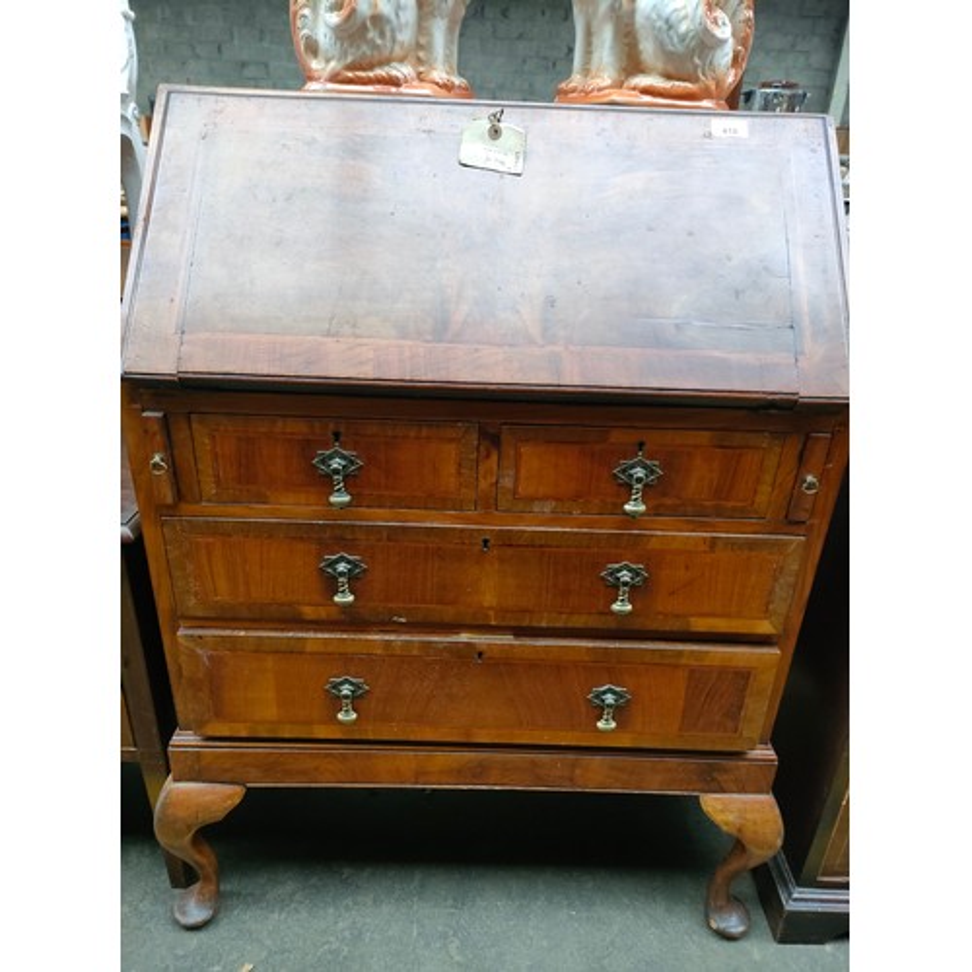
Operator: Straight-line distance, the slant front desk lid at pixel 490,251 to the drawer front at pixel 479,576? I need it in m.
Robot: 0.354 m
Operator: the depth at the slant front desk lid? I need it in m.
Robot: I'd estimate 1.056 m.
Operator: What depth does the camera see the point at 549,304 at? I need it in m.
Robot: 1.036 m, roughly.
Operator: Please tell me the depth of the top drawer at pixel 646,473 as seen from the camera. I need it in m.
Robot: The camera is 1.035 m from the top drawer at pixel 646,473.
